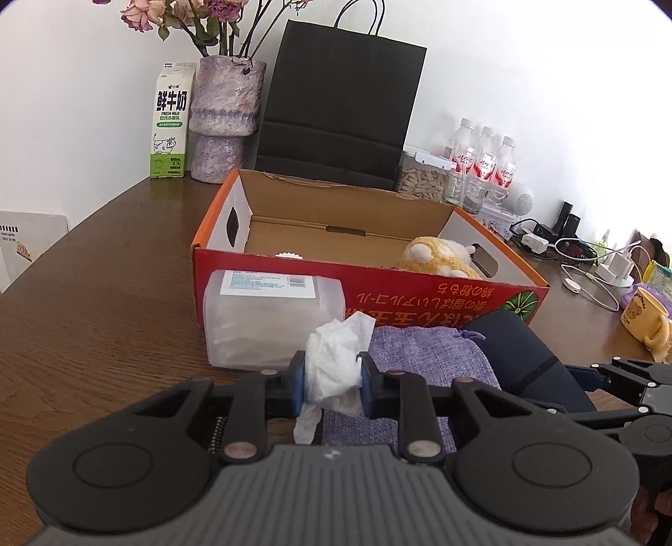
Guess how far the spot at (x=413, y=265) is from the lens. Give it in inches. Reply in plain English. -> Maybe 12.6 inches.
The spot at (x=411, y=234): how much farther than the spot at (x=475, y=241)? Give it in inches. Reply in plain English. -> Roughly 2.7 inches farther from the camera.
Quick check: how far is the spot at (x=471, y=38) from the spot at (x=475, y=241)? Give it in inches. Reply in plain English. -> ~20.1 inches
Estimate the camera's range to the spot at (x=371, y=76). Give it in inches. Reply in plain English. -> About 18.1 inches.
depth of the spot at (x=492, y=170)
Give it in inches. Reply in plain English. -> Approximately 24.5 inches.
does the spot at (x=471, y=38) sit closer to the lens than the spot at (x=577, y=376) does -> no
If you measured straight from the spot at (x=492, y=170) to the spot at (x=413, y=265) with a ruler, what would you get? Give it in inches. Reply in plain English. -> About 18.7 inches.
